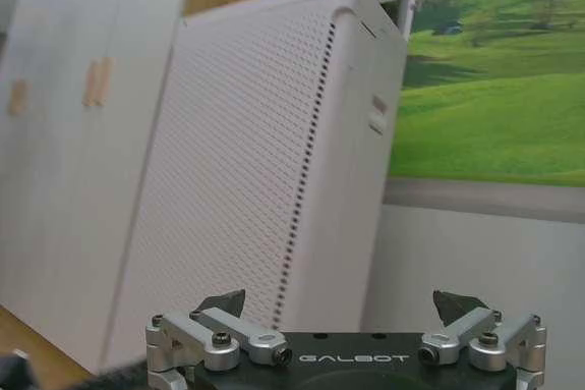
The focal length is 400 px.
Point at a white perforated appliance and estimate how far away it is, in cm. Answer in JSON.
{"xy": [262, 183], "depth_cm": 77.9}
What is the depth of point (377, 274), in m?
1.177
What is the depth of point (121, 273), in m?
1.063
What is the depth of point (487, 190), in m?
1.037
